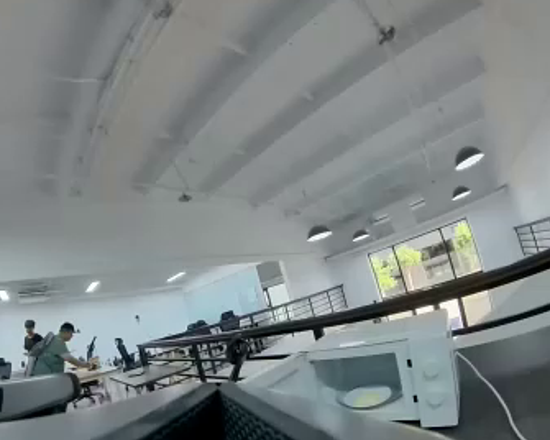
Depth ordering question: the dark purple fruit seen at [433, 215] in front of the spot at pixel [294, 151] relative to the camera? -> Not in view
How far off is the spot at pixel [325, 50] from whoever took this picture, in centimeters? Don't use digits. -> Three hundred five centimetres
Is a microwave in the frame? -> Yes
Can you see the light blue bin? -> No
